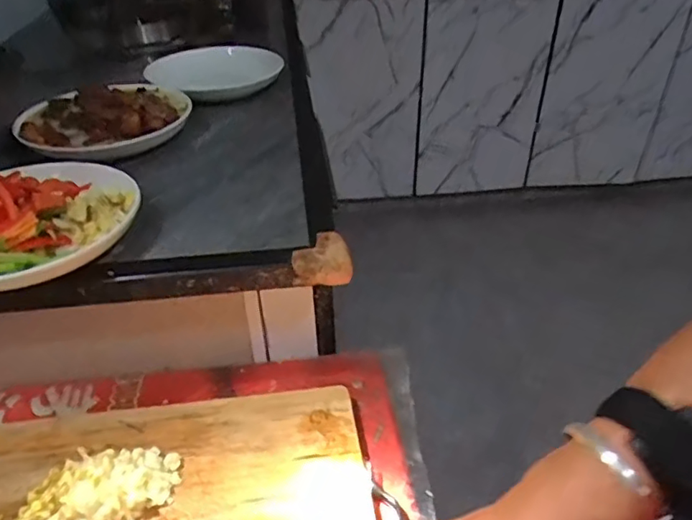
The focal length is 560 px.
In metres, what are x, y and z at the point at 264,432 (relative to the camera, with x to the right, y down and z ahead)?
(-0.070, 0.147, 0.479)

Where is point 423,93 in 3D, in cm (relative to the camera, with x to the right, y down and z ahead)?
(25.3, -54.3, 182.7)

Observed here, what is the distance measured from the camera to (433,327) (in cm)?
169.3

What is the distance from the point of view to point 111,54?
38.41 inches

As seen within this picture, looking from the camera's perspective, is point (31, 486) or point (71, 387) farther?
point (71, 387)

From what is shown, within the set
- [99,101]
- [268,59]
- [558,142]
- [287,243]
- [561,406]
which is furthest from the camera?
[558,142]

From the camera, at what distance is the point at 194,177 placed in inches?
24.11

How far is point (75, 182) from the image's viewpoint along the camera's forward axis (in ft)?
1.84

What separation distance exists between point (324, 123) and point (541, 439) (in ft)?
3.97

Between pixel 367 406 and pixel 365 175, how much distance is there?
5.287 ft

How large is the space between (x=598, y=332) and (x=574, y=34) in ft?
3.00

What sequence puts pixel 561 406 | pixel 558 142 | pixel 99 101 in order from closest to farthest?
pixel 99 101
pixel 561 406
pixel 558 142

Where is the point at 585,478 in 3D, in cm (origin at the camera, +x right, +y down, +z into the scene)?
(11.7, 10.7, 27.4)

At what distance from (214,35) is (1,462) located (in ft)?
3.25

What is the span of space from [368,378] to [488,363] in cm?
116.3

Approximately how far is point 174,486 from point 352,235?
5.025 ft

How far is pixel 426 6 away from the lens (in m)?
1.61

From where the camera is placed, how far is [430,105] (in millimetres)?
1875

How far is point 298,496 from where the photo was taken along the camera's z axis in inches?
17.20

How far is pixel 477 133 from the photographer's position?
6.461ft

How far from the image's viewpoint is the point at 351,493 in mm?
437

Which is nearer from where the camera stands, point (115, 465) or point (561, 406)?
point (115, 465)
